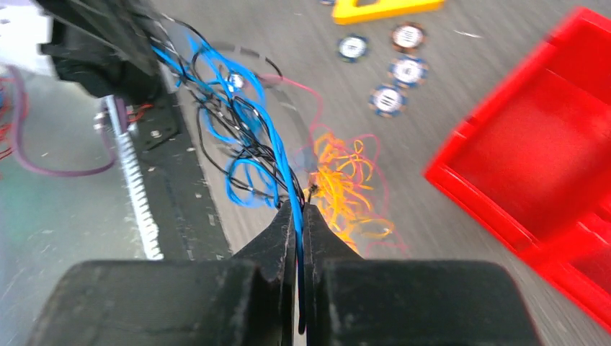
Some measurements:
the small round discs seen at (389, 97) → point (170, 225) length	0.339 m
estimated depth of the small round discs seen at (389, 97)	0.367 m
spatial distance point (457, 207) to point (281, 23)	0.333 m
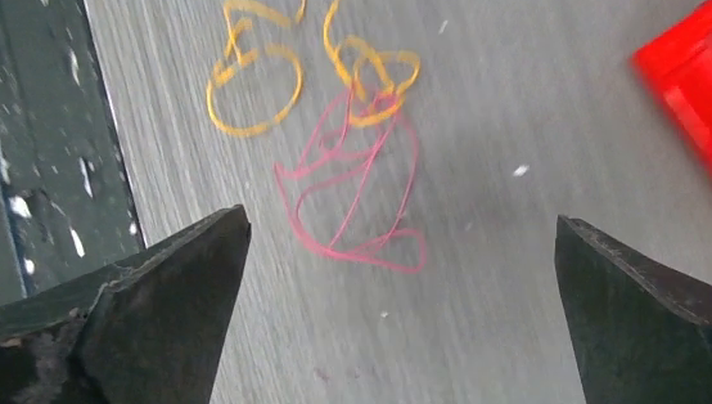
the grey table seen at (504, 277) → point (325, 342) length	0.094 m
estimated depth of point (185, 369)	0.118 m
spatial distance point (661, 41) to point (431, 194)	0.124 m
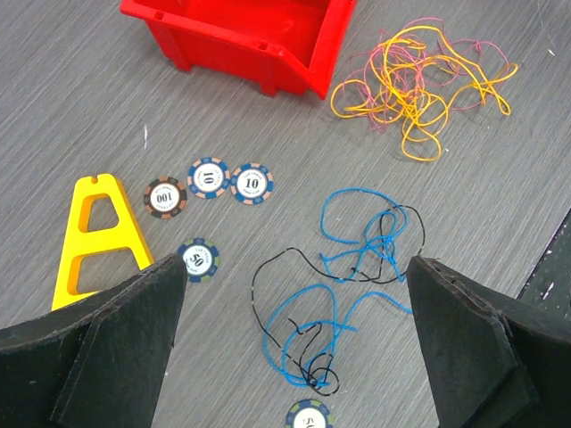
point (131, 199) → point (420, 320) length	0.311 m
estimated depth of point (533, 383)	0.067 m
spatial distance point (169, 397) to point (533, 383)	0.330 m
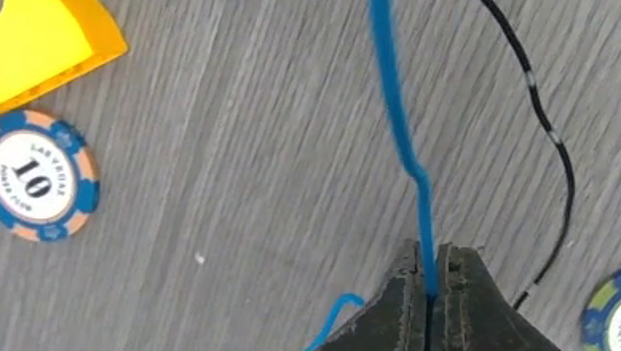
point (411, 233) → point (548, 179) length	0.040 m
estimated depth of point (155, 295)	0.221 m
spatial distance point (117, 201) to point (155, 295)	0.030 m
